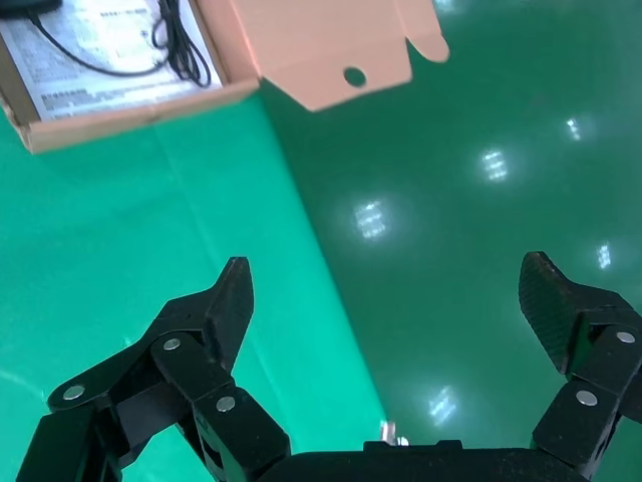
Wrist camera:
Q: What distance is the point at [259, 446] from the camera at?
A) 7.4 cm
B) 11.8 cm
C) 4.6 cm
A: A
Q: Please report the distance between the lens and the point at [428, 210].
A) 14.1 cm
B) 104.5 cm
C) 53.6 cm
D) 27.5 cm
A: C
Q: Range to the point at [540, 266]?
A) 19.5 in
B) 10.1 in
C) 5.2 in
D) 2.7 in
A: C
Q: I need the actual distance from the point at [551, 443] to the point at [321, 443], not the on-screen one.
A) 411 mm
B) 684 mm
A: A
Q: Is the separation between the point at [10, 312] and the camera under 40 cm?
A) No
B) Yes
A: B
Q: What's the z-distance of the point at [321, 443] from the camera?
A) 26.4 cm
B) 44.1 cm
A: B
